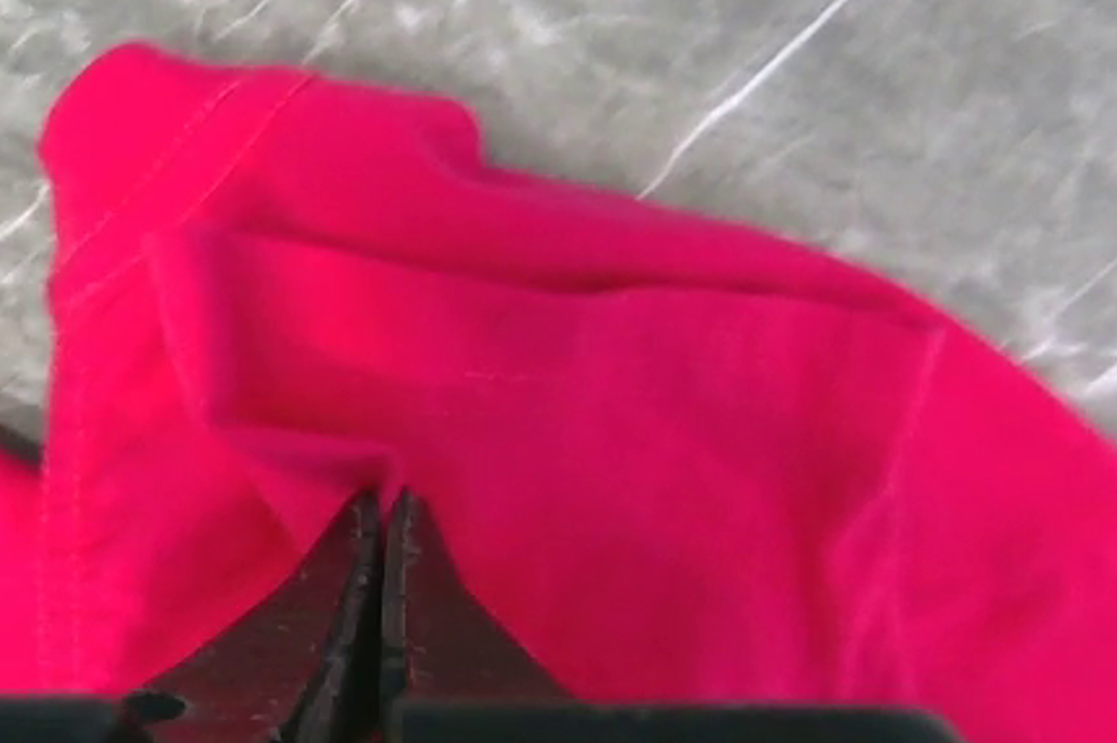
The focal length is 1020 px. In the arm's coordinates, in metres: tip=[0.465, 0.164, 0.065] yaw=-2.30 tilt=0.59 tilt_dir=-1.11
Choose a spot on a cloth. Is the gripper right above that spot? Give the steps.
Cloth: pixel (710, 461)
Going straight down, the gripper lands at: (352, 444)
Gap right in the picture: about 0.074 m
Gap up in the picture: about -0.015 m
Picture right, in the arm's axes = (cos(yaw), sin(yaw)) = (cos(-2.30), sin(-2.30)) = (-0.666, -0.746)
Picture up, in the arm's axes = (-sin(yaw), cos(yaw)) = (0.746, -0.666)
Move = gap right * picture right + gap up * picture up = 0.074 * (-0.666, -0.746) + (-0.015) * (0.746, -0.666) = (-0.060, -0.045) m
New position = tip + move = (0.465, 0.164) + (-0.060, -0.045) = (0.405, 0.119) m
Length of the move = sqrt((-0.060)^2 + (-0.045)^2) = 0.075 m
Lined up (within 0.02 m)? 0.075 >= 0.02, so no
